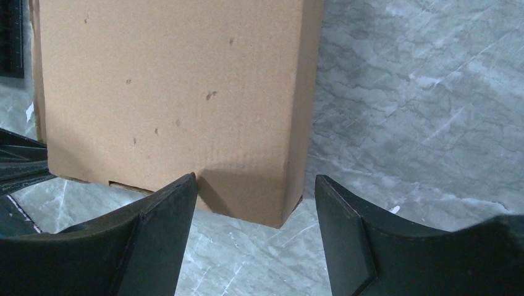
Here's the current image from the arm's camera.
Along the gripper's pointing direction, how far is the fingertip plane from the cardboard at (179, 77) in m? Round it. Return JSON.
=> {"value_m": 0.04}
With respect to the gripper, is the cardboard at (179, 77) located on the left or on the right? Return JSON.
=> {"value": "left"}
